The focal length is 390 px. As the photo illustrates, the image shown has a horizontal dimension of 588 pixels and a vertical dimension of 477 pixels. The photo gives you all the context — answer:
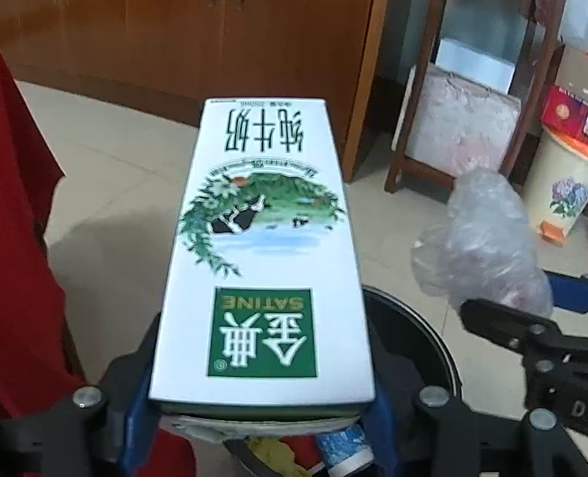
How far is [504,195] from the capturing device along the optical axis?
178 millimetres

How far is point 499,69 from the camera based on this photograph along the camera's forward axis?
860 millimetres

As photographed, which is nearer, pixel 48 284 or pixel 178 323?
pixel 178 323

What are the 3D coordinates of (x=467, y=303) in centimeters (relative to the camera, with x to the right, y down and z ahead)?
(8.4, 3.1, 17.1)

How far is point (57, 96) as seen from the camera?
4.229 feet

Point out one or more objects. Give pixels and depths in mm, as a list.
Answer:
- flowered pail (566,188): 882 mm
- bag (484,248): 163 mm
- milk carton (263,248): 108 mm
- dark wooden stand (491,47): 993 mm
- long wooden sideboard (206,2): 880 mm

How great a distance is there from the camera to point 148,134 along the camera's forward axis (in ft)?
3.621

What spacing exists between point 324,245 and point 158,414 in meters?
0.064

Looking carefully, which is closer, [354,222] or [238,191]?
[238,191]

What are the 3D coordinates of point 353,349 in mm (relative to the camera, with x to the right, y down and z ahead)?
(15, 27, 90)

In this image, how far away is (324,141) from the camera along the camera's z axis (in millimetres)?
140

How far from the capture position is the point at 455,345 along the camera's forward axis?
2.202 ft

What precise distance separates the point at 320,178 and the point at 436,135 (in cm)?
89.2

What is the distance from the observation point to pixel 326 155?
13.5 centimetres

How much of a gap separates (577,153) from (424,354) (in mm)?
823

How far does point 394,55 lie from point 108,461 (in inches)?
46.28

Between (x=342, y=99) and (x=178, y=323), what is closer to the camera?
(x=178, y=323)

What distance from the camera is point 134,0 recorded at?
3.114 feet
